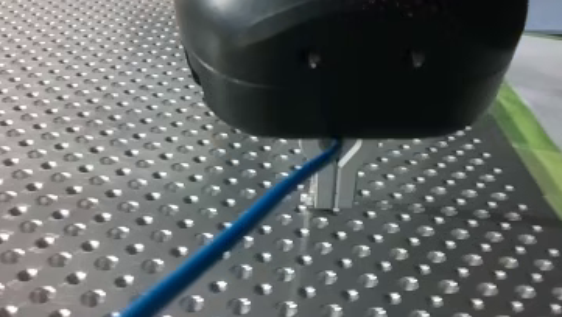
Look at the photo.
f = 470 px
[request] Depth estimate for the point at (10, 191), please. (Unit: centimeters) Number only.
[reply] 24.8
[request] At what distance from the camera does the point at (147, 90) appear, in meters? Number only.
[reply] 0.361
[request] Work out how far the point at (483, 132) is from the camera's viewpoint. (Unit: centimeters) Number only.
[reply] 36.9
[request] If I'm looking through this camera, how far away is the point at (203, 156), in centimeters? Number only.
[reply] 29.6
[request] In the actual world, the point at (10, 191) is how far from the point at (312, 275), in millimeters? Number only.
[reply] 160
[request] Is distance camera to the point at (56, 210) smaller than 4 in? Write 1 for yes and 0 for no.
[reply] 0
